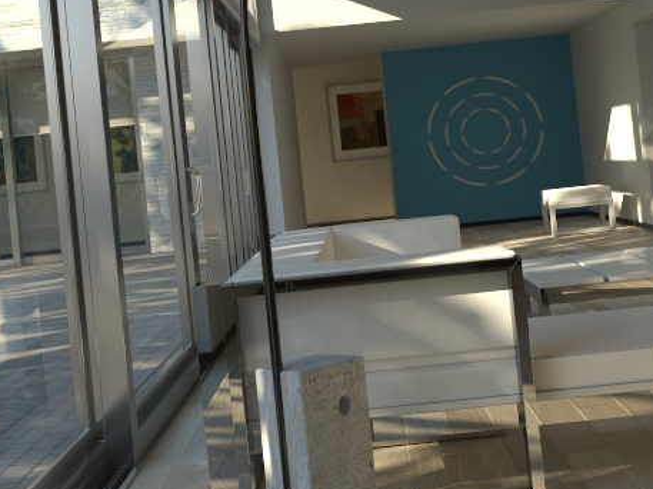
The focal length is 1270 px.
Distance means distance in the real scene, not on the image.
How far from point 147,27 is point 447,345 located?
272 cm

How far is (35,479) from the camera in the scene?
350 cm

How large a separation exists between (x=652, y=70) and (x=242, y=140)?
152 inches

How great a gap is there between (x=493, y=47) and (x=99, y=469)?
38.5 ft

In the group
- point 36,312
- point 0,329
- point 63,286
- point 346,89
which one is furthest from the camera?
point 346,89

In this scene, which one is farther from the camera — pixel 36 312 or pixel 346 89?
pixel 346 89

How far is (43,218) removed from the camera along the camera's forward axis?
3.80 m

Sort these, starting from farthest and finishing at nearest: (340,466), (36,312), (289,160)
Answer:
1. (289,160)
2. (36,312)
3. (340,466)

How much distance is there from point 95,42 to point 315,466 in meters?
1.86

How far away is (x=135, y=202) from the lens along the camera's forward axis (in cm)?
484

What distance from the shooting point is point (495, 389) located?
3356 mm

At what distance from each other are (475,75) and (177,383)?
34.4 ft

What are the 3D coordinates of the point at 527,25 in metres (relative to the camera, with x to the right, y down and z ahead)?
(2.17, -2.36, 13.47)

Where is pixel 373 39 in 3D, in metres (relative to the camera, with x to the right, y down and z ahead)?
(0.50, -2.19, 13.38)

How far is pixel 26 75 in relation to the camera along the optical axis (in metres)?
3.72

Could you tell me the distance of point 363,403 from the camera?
2963 mm

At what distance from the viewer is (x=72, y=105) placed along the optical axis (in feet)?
13.6

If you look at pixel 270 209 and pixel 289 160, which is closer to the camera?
pixel 270 209

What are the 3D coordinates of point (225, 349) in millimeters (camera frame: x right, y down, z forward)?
(-264, 271, 3360)

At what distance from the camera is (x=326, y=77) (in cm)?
1896

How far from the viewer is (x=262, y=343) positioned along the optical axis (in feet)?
11.0

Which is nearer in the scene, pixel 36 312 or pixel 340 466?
pixel 340 466

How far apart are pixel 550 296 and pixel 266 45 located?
6608 mm
